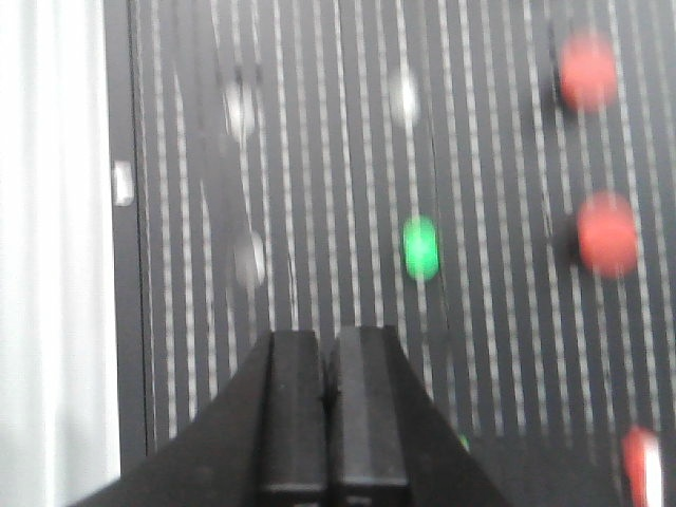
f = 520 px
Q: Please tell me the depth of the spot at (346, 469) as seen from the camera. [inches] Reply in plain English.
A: Roughly 3 in from the viewpoint.
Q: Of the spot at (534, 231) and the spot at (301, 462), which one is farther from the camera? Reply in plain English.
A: The spot at (534, 231), it's more distant.
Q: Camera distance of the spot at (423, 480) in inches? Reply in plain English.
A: About 3 in.
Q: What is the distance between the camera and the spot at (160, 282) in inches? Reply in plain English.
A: Around 16 in.
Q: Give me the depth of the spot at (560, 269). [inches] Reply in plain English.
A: Roughly 15 in from the viewpoint.
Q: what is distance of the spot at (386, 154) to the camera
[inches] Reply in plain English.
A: I'd say 16 in.
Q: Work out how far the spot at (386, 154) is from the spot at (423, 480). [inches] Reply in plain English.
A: approx 13 in
